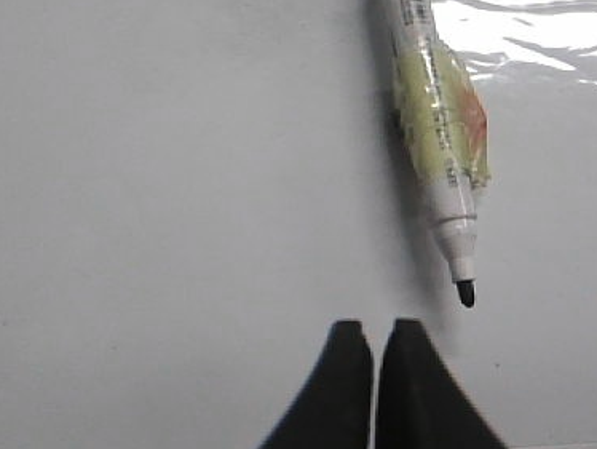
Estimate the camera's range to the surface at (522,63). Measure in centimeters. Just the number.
27
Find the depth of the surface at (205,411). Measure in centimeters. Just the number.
25
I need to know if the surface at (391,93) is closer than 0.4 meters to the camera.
Yes
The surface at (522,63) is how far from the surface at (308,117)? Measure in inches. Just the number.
3
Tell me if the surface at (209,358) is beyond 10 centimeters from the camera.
Yes
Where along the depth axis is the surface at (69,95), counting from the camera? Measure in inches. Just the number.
11
